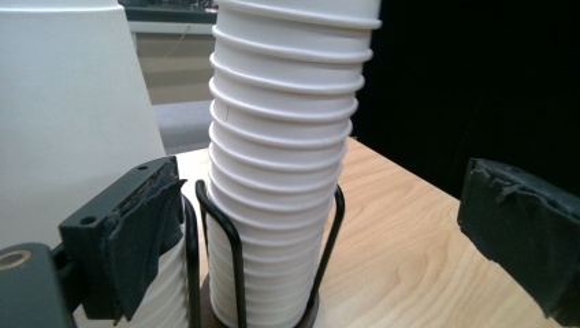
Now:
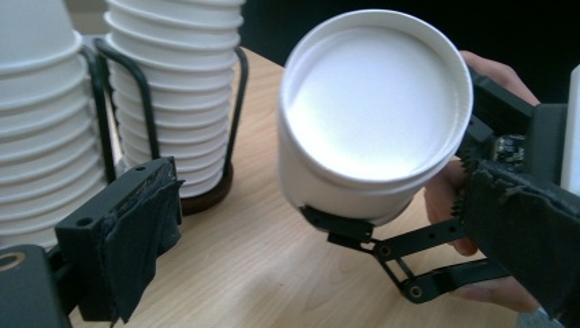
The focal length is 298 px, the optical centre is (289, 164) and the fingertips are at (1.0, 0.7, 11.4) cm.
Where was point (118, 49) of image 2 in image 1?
[215, 203]
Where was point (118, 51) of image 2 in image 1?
[214, 204]
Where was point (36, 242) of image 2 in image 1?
out of view
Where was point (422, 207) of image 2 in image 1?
out of view
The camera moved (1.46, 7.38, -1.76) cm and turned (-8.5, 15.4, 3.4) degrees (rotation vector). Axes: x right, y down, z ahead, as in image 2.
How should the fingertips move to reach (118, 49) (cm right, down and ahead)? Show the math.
In image 1: (215, 203)
Lens distortion: small
Without the rotation = (215, 203) rotated by (8.5, -15.4, -3.4) degrees = (124, 167)
Disparity in y = 167 − 49 = 118 px
Pixels from centre = 167 − 164 = 3 px
Depth = (focal length × move down − pixels from centre × move ahead) / disparity = (298 × 7.38 − 3 × (-1.76)) / 118 = (2199.24 − (-5.28)) / 118 = 2204.52 / 118 = 18.7 cm
Right of the camera ≈ -10.9 cm
Down from the camera ≈ -7.3 cm
Offset = (right, down, depth) − fingertips = (-10.9, -7.3, 18.7) − (1.0, 0.7, 11.4) = (-11.9, -8.0, 7.3) cm
If I closed now, would that point be between the fingertips? no
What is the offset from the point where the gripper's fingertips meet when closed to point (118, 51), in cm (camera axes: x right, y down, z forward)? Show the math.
In image 1: (214, 204)
Lens distortion: small
Without the rotation = (214, 204) rotated by (8.5, -15.4, -3.4) degrees = (123, 169)
Disparity in y = 169 − 51 = 118 px
Pixels from centre = 169 − 164 = 5 px
Depth = (focal length × move down − pixels from centre × move ahead) / disparity = (298 × 7.38 − 5 × (-1.76)) / 118 = (2199.24 − (-8.8)) / 118 = 2208.04 / 118 = 18.7 cm
Right of the camera ≈ -10.9 cm
Down from the camera ≈ -7.2 cm
Offset = (right, down, depth) − fingertips = (-10.9, -7.2, 18.7) − (1.0, 0.7, 11.4) = (-11.9, -7.9, 7.3) cm
If I closed now, would that point be between the fingertips? no
